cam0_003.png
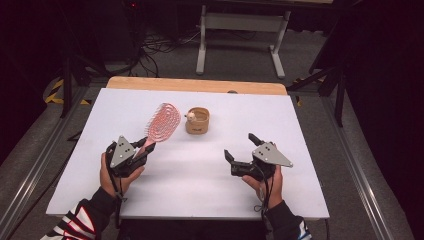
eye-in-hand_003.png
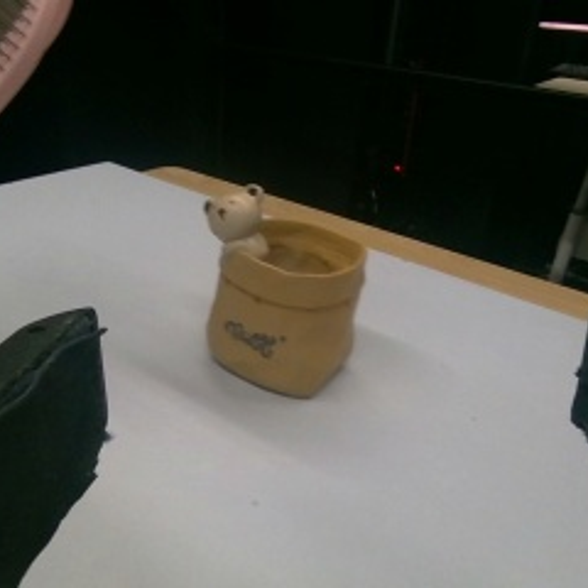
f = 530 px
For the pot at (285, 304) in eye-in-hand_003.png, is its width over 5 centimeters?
Yes.
